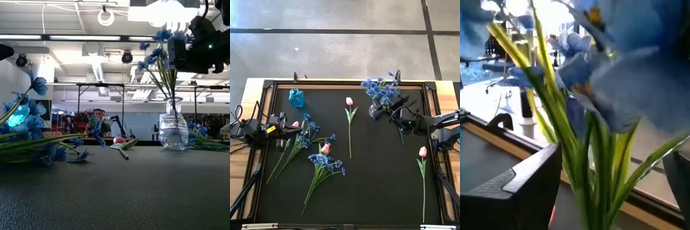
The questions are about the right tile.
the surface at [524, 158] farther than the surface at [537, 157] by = 40.2 cm
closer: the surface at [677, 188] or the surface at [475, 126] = the surface at [677, 188]
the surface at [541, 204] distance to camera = 7.8 cm
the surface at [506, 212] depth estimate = 5.4 cm
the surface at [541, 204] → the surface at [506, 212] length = 2.6 cm
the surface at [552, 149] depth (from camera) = 9.5 cm
